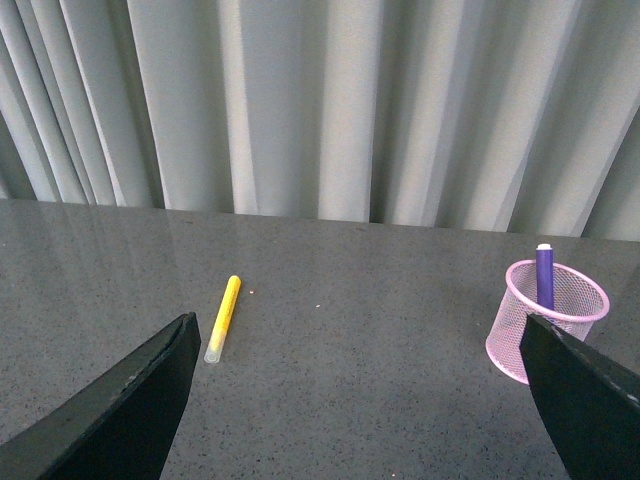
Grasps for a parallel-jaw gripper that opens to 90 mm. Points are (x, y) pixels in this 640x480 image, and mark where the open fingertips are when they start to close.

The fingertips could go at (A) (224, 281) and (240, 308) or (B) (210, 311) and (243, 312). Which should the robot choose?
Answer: B

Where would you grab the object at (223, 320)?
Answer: [[212, 312], [241, 314]]

